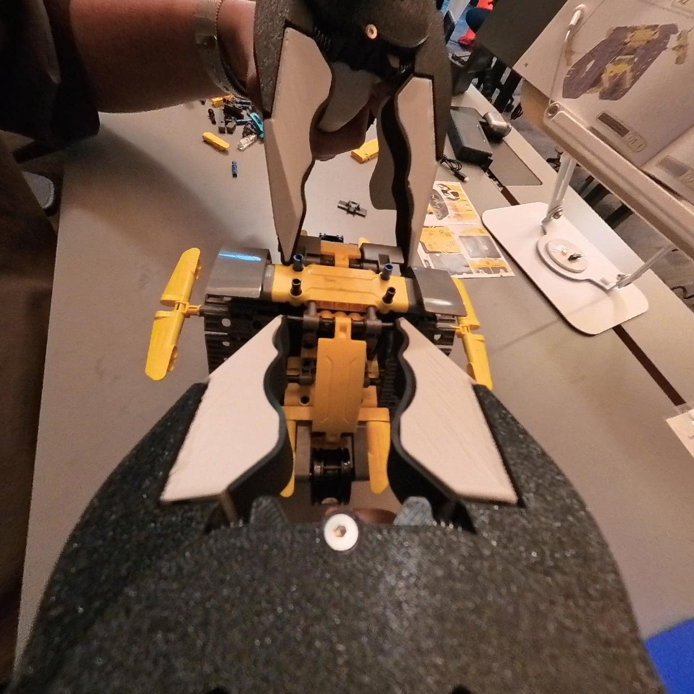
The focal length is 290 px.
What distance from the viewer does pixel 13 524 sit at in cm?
18.0

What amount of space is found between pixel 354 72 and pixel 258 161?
0.271 m

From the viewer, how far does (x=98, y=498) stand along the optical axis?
6.1 centimetres

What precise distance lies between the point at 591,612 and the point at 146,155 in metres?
0.490

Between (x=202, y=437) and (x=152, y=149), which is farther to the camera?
(x=152, y=149)

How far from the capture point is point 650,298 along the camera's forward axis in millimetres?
420

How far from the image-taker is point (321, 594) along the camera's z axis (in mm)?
45

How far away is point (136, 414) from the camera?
8.46 inches

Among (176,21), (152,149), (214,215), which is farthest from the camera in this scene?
(152,149)

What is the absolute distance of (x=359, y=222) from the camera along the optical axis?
37.0 centimetres

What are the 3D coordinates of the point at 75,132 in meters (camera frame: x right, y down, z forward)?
(-0.268, -0.212, 0.287)

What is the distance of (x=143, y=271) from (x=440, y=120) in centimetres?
27.3

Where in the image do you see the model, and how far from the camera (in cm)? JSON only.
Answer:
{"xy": [338, 285], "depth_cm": 15.3}

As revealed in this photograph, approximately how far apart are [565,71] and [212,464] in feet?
1.514

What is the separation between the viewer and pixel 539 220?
1.489 feet

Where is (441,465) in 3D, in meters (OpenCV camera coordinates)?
(0.022, 0.028, 0.068)

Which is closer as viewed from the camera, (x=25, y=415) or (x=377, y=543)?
(x=377, y=543)

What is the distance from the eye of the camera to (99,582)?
0.049 meters
